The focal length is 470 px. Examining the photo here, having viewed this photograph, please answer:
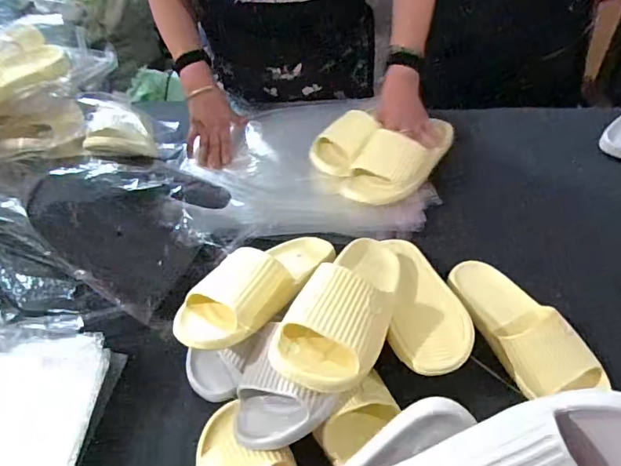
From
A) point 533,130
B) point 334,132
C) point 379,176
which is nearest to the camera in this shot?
point 379,176

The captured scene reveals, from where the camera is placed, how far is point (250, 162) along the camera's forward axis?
898mm

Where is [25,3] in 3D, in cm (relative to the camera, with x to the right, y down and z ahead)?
(-128.8, -103.7, 212.5)

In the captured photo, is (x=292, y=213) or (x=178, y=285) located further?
(x=292, y=213)

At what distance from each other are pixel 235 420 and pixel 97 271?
284mm

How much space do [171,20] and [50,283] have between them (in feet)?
1.748

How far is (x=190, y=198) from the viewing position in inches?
27.09

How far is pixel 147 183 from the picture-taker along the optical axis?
68.0 centimetres

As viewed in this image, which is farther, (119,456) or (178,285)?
(178,285)

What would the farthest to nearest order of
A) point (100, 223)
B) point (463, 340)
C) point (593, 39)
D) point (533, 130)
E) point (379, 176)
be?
1. point (593, 39)
2. point (533, 130)
3. point (379, 176)
4. point (100, 223)
5. point (463, 340)

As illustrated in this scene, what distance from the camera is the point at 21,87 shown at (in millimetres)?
704

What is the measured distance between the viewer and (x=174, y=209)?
0.684m

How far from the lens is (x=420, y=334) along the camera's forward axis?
55.9cm

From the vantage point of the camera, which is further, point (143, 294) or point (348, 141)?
point (348, 141)

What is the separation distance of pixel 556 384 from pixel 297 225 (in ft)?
1.354

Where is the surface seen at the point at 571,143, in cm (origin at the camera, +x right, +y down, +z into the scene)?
(51.0, -17.5, 91.6)

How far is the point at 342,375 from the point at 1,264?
1.761ft

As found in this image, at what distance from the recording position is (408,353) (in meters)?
0.534

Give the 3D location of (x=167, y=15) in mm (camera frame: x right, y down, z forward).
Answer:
(-269, -409, 884)

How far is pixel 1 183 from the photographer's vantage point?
654mm

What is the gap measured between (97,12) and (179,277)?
2046 millimetres

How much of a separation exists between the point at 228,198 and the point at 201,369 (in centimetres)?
25.8

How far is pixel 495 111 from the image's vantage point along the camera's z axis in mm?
967
